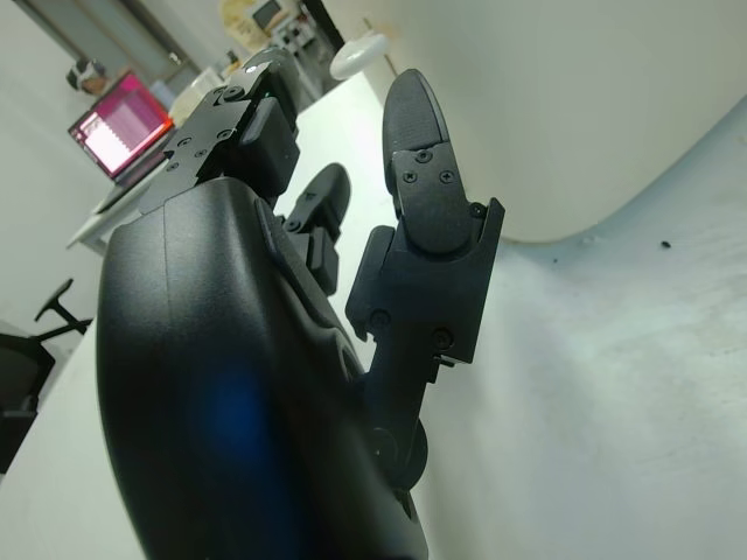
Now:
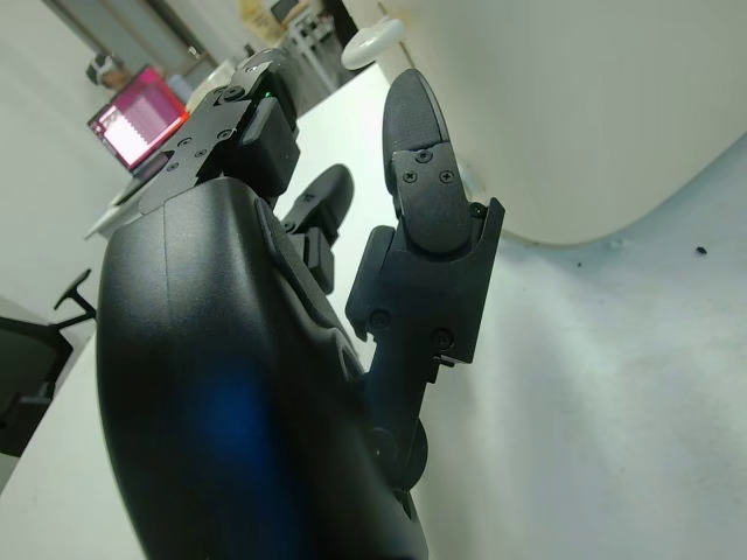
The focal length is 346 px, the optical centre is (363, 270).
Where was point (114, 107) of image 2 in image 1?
[96, 114]
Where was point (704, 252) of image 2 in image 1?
[668, 246]
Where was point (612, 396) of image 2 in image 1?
[587, 380]
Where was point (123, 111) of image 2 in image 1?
[104, 118]
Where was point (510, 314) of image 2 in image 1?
[493, 309]
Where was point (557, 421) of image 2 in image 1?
[538, 406]
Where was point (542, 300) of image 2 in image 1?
[522, 295]
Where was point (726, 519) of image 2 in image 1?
[696, 490]
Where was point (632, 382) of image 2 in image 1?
[605, 367]
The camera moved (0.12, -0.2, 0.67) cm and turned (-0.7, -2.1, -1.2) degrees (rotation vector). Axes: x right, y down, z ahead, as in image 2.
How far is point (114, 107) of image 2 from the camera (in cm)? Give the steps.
Match in image 1: (96, 114)
Lens distortion: small
Corrected for the turn = (96, 114) rotated by (0.7, 2.1, 1.2) degrees = (118, 108)
Parallax in x = 118 − 114 = 4 px, too small to triangulate
Estimated depth ≈ 85.8 cm
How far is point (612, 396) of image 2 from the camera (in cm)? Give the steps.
Match in image 1: (587, 380)
Lens distortion: small
Corrected for the turn = (587, 380) rotated by (0.7, 2.1, 1.2) degrees = (602, 383)
Parallax in y = 383 − 396 = -13 px
Pixels from centre = 383 − 270 = 113 px
Depth = (focal length × move down − pixels from centre × move ahead) / parallax = (346 × (-0.2) − 113 × 0.67) / (-13) = (-69.2 − 75.71) / (-13) = -144.91 / (-13) = 11.1 cm
